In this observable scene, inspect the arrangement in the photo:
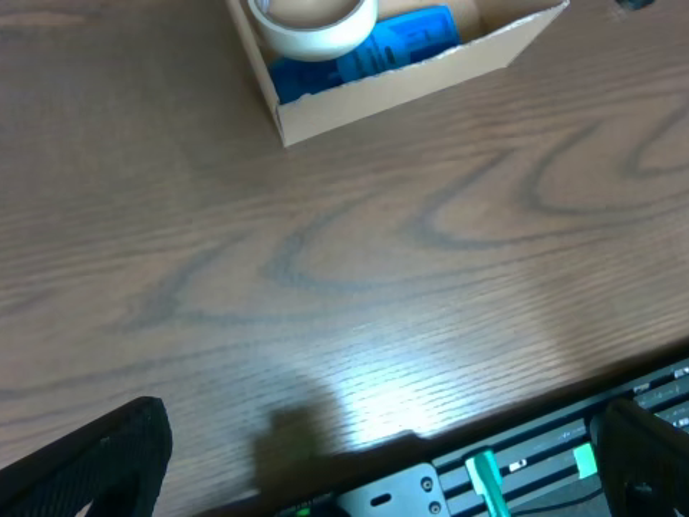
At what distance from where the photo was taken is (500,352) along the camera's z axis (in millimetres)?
368

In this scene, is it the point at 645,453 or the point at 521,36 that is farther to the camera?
the point at 521,36

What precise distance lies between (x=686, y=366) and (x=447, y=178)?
0.824ft

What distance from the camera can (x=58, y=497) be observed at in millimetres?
67

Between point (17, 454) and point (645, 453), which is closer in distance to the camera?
point (645, 453)

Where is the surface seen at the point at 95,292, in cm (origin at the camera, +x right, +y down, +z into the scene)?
(-18.0, 2.5, 35.1)

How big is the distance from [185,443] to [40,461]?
12.34 inches

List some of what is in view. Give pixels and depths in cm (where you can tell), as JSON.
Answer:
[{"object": "box", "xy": [405, 79], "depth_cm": 30.0}, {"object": "tape roll", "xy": [312, 17]}]

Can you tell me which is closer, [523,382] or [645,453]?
[645,453]

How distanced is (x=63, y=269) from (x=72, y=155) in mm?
82

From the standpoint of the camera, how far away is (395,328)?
1.192 ft

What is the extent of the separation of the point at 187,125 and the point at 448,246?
0.218 metres

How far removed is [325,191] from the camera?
361 millimetres

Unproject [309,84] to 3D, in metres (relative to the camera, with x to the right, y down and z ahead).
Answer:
(-0.025, -0.126, 0.340)

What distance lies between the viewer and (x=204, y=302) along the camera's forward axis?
355mm

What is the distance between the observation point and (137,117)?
1.158ft

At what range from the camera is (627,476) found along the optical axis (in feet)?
0.264

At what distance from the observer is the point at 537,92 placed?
371mm
